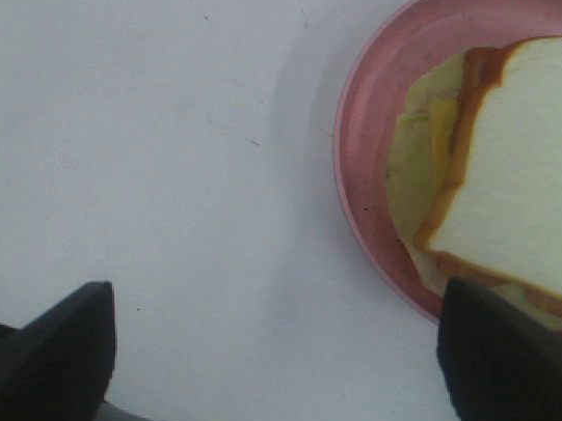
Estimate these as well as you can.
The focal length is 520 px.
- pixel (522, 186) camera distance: 0.261 m.
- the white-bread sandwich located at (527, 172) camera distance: 0.262 m.
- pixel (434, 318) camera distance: 0.273 m.
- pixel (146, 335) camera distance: 0.292 m.
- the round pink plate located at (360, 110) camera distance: 0.302 m.
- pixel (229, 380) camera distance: 0.293 m.
